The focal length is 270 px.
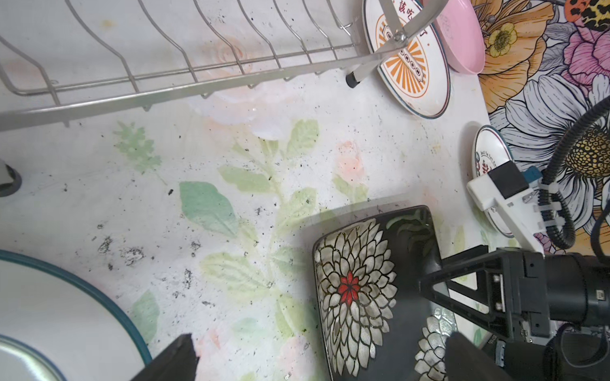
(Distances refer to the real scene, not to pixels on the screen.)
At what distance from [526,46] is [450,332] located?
59.6 cm

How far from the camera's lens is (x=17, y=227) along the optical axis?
0.517ft

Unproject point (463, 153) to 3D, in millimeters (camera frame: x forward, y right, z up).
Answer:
(469, 283, 62)

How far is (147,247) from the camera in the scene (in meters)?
0.187

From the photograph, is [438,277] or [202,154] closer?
[202,154]

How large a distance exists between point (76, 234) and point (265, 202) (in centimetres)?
12.4

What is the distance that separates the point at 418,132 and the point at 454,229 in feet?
0.499

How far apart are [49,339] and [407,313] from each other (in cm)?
29.2

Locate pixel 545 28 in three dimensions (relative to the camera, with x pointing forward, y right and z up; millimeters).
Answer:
(538, 498, 314)

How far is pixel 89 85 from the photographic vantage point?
187 mm

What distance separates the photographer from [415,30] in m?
0.252

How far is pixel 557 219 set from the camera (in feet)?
0.818

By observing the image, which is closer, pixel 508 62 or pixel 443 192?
pixel 443 192

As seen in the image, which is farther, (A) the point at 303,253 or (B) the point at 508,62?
(B) the point at 508,62

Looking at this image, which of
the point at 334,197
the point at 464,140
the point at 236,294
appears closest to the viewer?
the point at 236,294

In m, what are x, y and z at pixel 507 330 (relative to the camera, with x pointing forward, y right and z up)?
(0.207, 0.163, -0.105)

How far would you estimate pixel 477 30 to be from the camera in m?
0.542

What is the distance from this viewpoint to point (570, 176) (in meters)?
0.534

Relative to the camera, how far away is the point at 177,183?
205 millimetres

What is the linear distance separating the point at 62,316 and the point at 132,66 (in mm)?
155

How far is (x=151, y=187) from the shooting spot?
0.196 m

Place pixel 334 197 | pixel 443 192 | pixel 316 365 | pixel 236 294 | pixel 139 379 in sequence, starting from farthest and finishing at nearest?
pixel 443 192
pixel 334 197
pixel 316 365
pixel 236 294
pixel 139 379

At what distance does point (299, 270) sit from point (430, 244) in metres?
0.182
